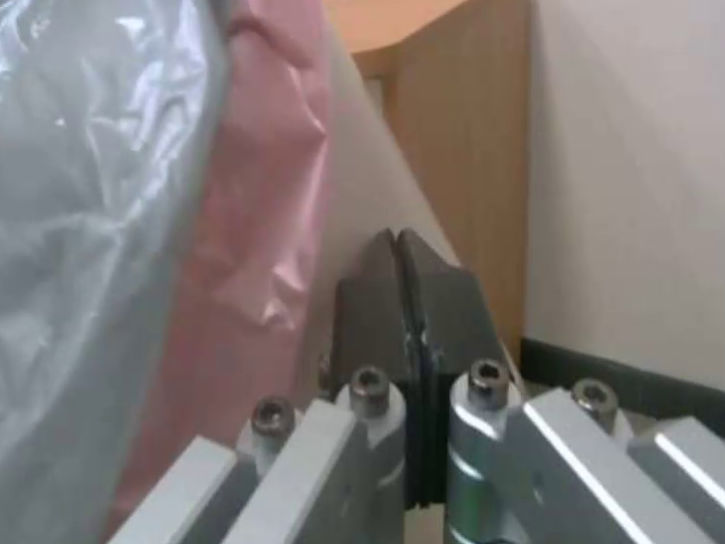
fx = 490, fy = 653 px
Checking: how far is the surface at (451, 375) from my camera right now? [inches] 3.9 in
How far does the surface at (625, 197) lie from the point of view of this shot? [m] 0.578 m
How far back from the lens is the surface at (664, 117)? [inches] 20.7 in
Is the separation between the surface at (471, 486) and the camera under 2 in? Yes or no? No
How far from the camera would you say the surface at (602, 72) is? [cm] 54.0 cm
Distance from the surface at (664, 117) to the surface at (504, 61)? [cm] 19.0 cm
